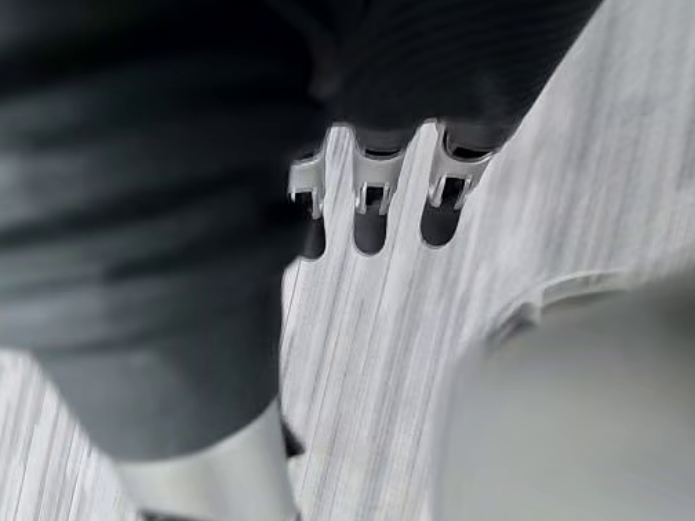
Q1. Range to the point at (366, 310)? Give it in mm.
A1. 642 millimetres

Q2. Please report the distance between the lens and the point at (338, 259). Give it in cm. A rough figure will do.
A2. 68 centimetres

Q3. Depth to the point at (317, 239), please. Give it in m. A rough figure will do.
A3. 0.15 metres

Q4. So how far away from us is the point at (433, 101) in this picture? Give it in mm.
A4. 85 millimetres

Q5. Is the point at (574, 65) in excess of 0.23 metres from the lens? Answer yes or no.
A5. yes

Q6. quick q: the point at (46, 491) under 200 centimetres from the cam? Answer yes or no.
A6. yes

